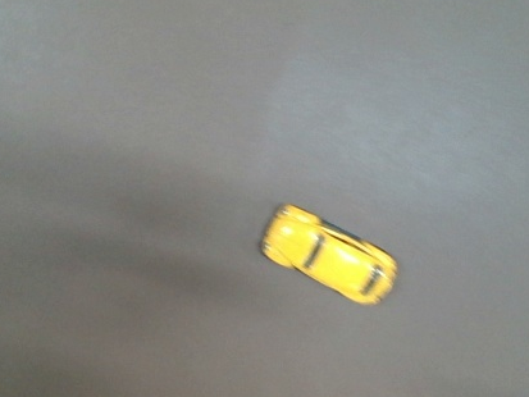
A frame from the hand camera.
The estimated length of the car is 11 centimeters.
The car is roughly 4 centimeters across.
